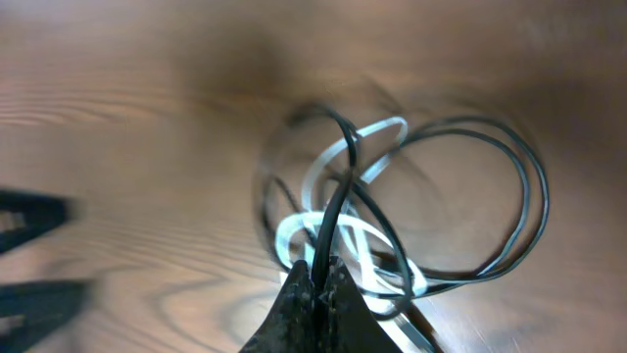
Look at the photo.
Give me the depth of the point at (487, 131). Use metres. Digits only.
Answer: 0.251
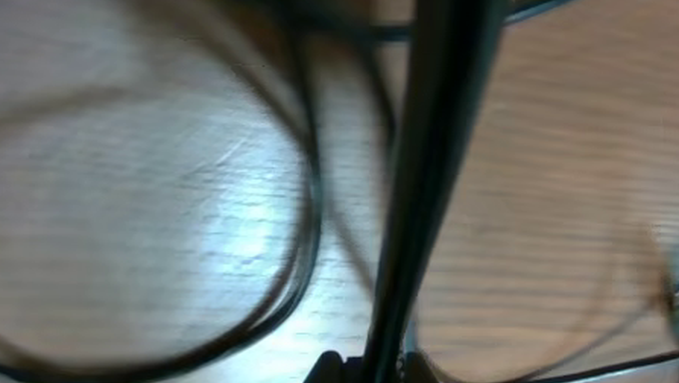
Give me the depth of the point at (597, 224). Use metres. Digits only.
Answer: 0.163
